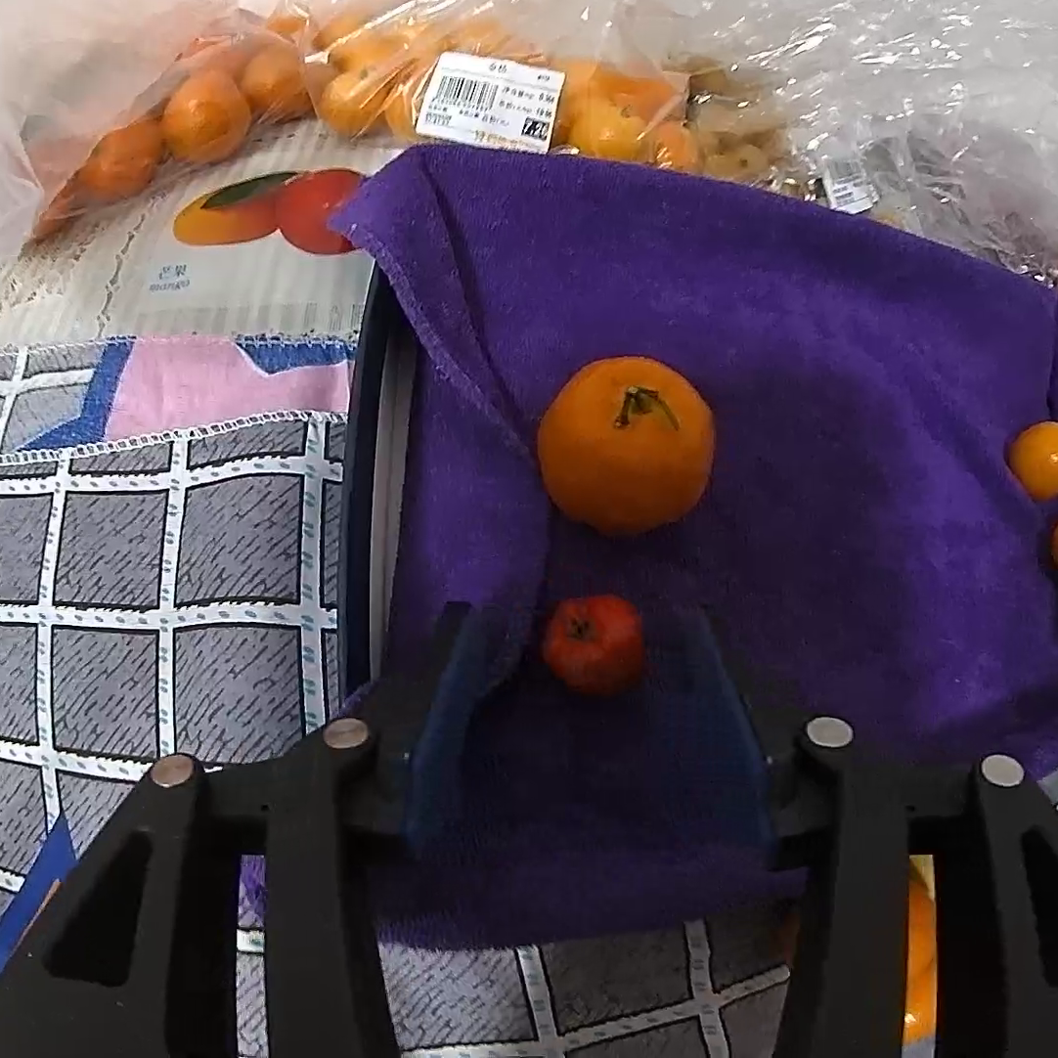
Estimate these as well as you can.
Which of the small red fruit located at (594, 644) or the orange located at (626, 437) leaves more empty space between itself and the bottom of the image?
the orange
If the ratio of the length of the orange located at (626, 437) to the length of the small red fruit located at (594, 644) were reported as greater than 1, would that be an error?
no
